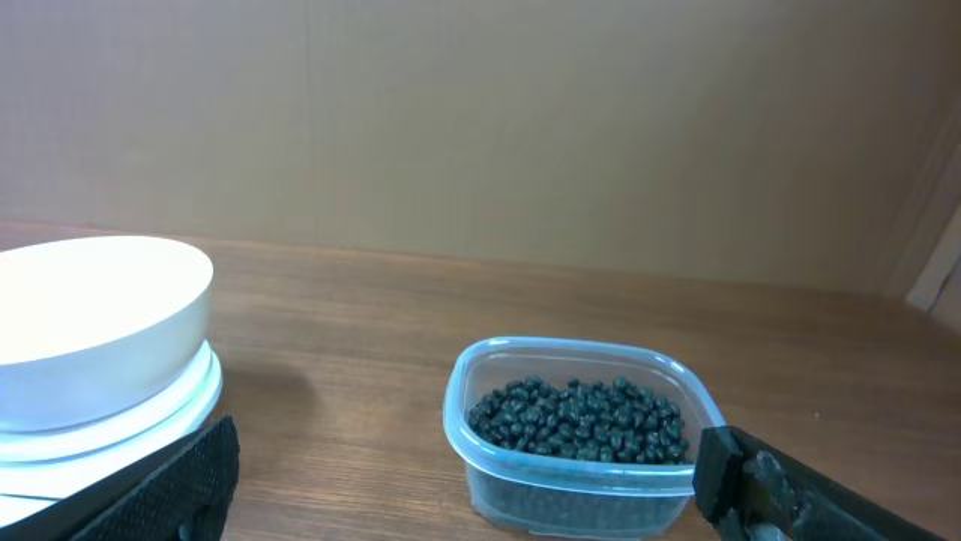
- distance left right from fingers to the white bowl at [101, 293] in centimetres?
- left by 29.3cm
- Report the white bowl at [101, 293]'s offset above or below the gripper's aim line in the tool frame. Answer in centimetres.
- down by 10.2cm
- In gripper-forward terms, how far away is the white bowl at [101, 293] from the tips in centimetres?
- approx. 25.9cm
